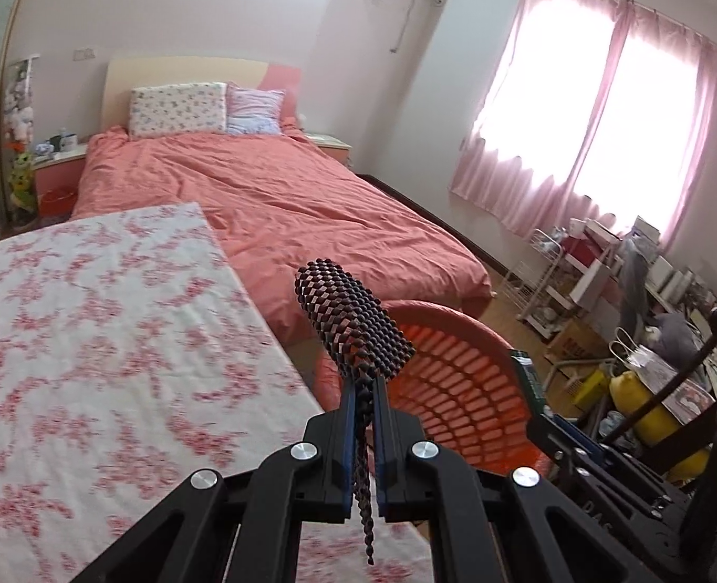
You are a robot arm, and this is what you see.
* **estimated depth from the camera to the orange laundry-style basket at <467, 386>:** 45.2 cm
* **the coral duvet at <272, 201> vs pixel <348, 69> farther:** pixel <348, 69>
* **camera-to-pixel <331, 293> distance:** 15.1 cm
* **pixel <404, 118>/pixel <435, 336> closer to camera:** pixel <435, 336>
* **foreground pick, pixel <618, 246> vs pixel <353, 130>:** pixel <618, 246>
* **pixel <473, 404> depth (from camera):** 44.6 cm
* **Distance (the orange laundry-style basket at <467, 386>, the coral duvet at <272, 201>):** 101.9 cm
